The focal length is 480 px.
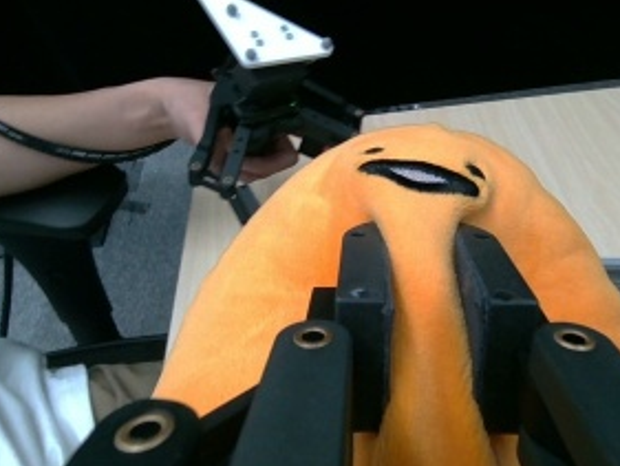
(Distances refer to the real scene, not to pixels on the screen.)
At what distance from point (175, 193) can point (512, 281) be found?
4.956 feet

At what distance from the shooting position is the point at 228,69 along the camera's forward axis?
34.4 cm

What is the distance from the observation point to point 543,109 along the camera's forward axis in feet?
1.765

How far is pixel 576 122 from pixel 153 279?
43.17 inches

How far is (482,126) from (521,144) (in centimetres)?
5.1

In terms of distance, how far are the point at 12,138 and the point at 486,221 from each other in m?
0.429

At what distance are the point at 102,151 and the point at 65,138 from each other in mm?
30

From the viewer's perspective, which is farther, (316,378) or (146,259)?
(146,259)

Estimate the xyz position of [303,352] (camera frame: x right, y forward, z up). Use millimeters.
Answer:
(-1, 66, -16)

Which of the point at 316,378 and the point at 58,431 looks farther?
the point at 58,431

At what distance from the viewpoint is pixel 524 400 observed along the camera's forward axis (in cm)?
7.2

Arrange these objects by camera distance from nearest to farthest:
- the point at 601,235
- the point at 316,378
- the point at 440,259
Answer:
the point at 316,378 < the point at 440,259 < the point at 601,235

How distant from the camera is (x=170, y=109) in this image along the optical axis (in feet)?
1.327

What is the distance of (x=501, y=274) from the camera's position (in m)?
0.079

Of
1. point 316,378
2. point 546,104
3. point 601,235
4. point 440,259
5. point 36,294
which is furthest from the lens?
point 36,294

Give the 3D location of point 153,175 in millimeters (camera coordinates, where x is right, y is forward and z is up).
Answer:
(-488, 1581, 182)

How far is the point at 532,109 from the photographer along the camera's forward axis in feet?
1.773

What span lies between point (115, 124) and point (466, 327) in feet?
1.345

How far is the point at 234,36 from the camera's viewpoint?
306 mm

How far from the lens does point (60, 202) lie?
46.0cm

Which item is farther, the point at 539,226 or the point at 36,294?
the point at 36,294

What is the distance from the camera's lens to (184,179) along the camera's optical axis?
1.552 m

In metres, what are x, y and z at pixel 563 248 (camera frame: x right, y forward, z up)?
(0.067, 0.119, -0.004)
